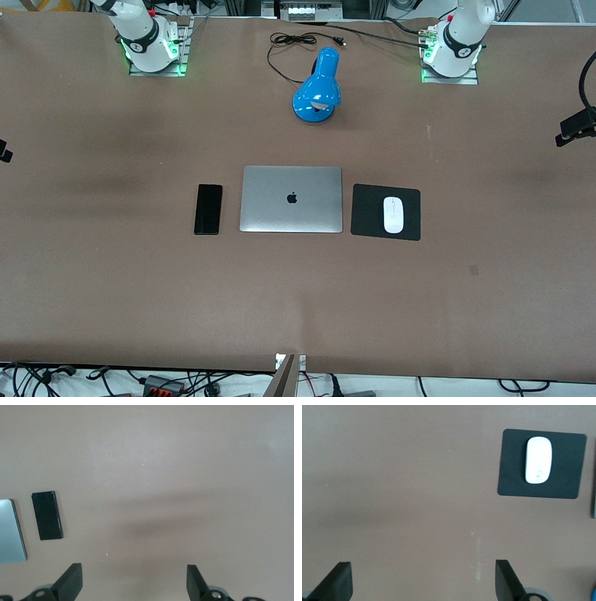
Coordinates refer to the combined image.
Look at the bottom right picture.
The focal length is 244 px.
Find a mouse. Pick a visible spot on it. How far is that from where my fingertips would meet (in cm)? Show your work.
Where the fingertips would meet: pixel (424, 565), depth: about 16.4 cm
Mouse: pixel (538, 459), depth: about 57.8 cm
Ahead = object depth - fingertip depth = 57.8 - 16.4 = 41.4 cm
Right of the fingertips: about 24.4 cm
Down from the fingertips: about -9.6 cm
Straight-line distance = sqrt(ahead^2 + right^2 + down^2) = sqrt(41.4^2 + 24.4^2 + (-9.6)^2) = 49.0 cm
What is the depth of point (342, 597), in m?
0.14
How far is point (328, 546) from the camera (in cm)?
61.0
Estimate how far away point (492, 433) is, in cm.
57.7
